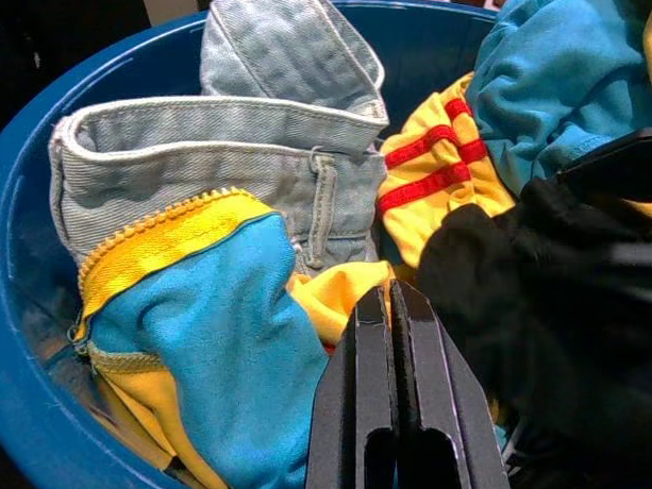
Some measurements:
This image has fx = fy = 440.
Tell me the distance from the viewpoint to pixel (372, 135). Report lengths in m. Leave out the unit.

0.207

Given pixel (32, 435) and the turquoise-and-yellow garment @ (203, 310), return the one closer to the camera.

pixel (32, 435)

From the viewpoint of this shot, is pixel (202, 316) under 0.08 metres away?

nope

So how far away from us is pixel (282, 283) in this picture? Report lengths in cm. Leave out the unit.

14.5

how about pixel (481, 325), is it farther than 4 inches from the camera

yep

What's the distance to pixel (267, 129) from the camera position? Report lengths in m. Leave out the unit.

0.182

